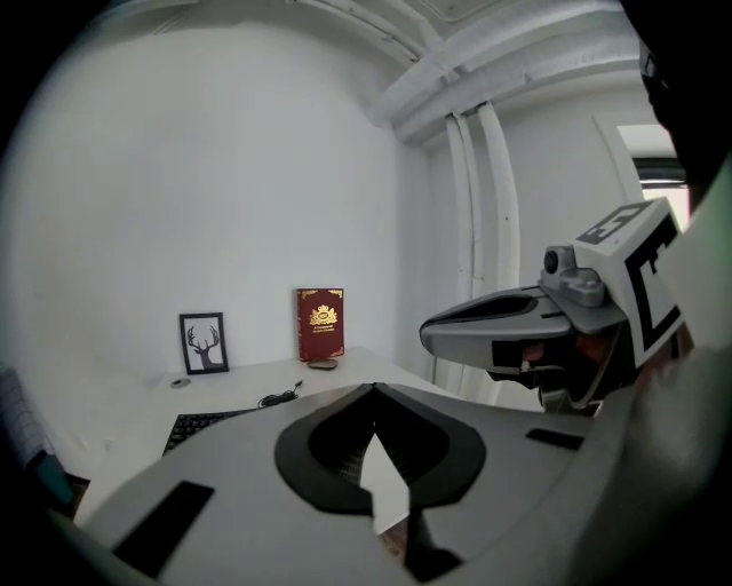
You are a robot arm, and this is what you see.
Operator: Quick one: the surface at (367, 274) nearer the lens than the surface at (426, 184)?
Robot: Yes.
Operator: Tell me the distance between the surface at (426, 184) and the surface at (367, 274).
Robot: Best guess: 30 in.
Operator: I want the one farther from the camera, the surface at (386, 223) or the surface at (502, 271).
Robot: The surface at (386, 223).
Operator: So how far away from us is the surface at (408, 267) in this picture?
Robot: Maybe 37 in.
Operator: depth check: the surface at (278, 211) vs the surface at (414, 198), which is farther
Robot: The surface at (414, 198) is further.
